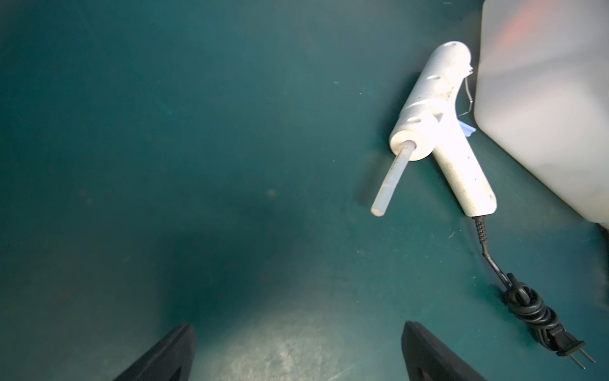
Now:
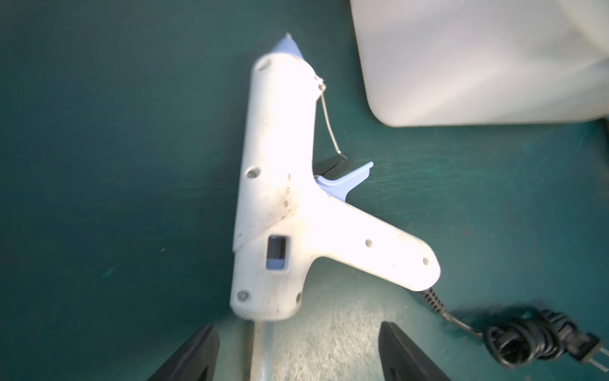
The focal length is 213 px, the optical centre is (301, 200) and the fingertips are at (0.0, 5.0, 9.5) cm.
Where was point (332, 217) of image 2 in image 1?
[456, 131]
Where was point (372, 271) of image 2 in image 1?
[460, 177]
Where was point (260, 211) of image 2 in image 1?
[436, 91]
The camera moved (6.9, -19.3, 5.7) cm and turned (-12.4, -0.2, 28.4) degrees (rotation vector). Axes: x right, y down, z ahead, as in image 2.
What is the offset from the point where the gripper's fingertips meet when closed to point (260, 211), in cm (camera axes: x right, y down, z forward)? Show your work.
Match in image 1: (436, 91)
Lens distortion: small
Without the rotation = (436, 91) rotated by (12.4, 0.2, -28.4) degrees = (369, -40)
Parallax in y = -40 - 211 = -251 px
Pixels from centre = -40 - 200 = -240 px
Depth = (focal length * move down - pixels from centre * move ahead) / parallax = (213 * (-19.3) - (-240) * 5.7) / (-251) = (-4110.9 - (-1368)) / (-251) = -2742.9 / (-251) = 10.9 cm
Right of the camera = (x - centre x) * depth / focal length = (260 - 301) * 10.9 / 213 = -2.1 cm
Down from the camera = (y - centre y) * depth / focal length = (211 - 200) * 10.9 / 213 = 0.6 cm
From the fingertips = (right, down, depth) - fingertips = (-2.1, 0.6, 10.9) - (0.0, 5.0, 9.5) = (-2.1, -4.4, 1.4) cm
Between the fingers? no
